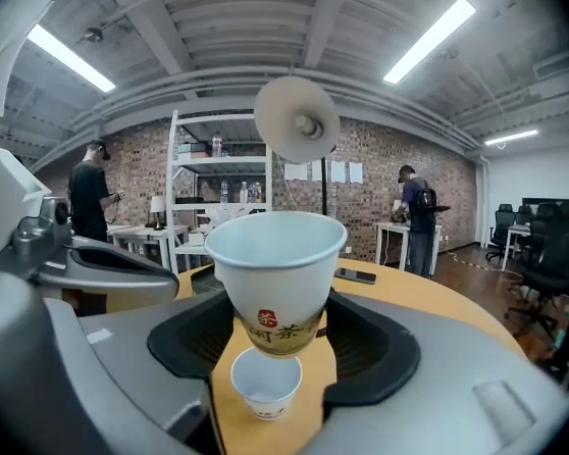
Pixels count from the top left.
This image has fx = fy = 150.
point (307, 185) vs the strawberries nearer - Not in view.
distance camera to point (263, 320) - 0.2 ft.
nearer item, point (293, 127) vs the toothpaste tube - Not in the image.
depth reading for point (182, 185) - 5.7 ft.
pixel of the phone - (356, 276)
